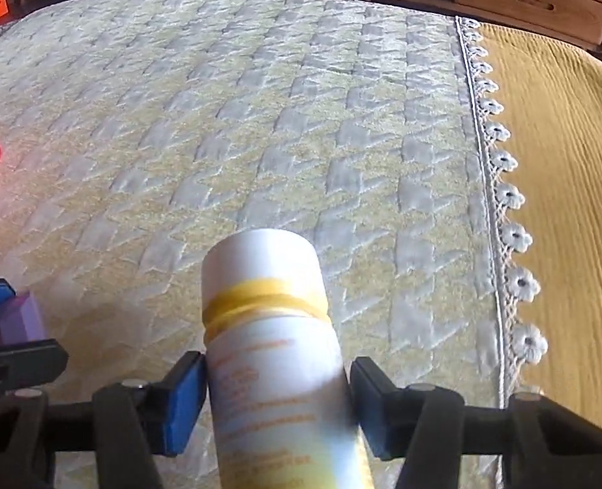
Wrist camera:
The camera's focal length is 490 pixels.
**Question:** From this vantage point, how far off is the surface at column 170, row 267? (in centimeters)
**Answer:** 24.5 centimeters

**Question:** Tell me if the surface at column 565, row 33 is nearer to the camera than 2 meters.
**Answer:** Yes

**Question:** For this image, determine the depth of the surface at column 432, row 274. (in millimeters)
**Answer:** 244 millimeters

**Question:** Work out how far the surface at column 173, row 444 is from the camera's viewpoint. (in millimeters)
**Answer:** 95 millimeters

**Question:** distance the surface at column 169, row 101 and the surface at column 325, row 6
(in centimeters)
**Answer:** 22.9 centimeters

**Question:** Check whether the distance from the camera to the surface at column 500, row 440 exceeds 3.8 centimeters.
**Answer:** Yes

